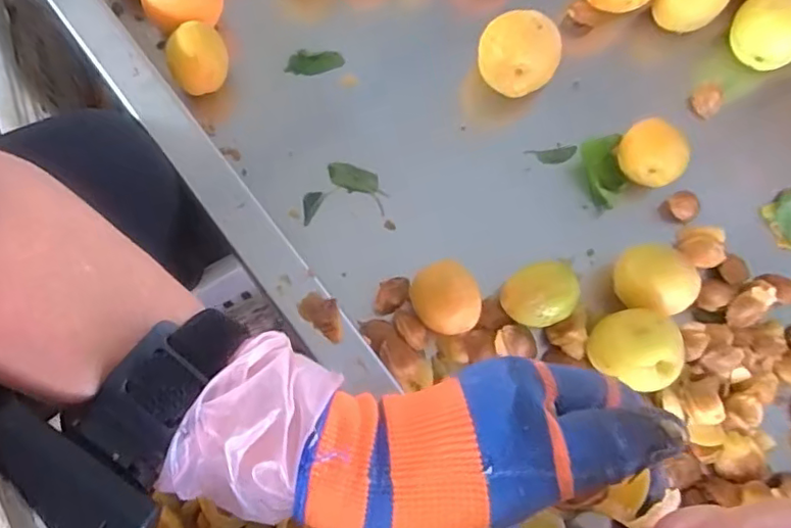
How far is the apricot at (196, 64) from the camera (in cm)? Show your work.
Edges: (196, 20), (196, 97)
Actual size ≈ 4.9 cm
Apparent size = 97 − 20 = 77 px
Focal length ≈ 600 px
Depth = focal length × actual size / apparent size = 600 × 4.9 / 77 = 38.2 cm
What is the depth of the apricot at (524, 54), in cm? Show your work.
Edges: (519, 9), (519, 99)
Actual size ≈ 5.6 cm
Apparent size = 99 − 9 = 90 px
Depth = focal length × actual size / apparent size = 600 × 5.6 / 90 = 37.3 cm
